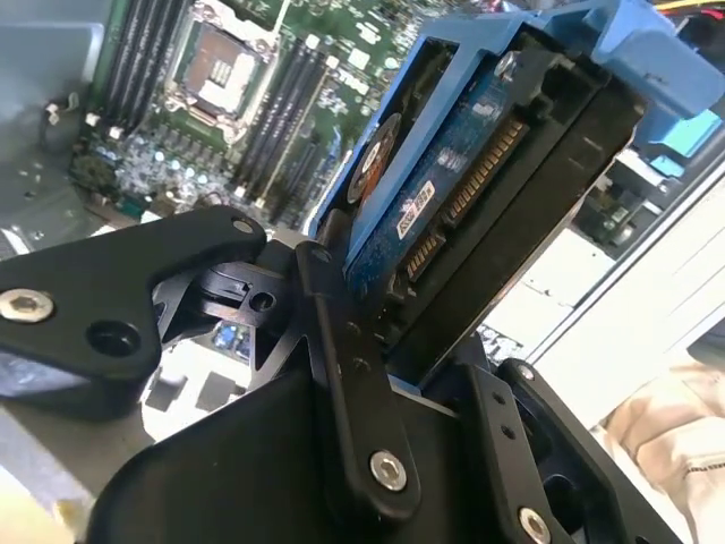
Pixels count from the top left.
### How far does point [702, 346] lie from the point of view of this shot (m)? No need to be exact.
0.89 m

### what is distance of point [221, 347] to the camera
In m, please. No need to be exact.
0.49 m

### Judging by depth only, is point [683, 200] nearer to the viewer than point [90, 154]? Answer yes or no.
yes

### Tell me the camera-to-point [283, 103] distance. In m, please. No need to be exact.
0.38 m

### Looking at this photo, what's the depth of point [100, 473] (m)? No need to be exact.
0.06 m

